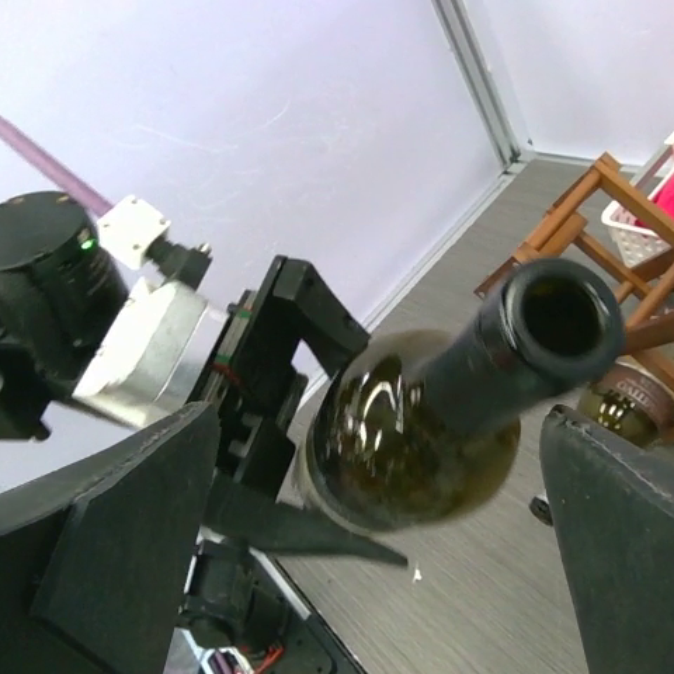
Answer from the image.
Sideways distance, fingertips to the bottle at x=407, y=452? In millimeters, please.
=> 10 mm right
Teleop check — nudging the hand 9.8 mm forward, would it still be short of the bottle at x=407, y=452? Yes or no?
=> yes
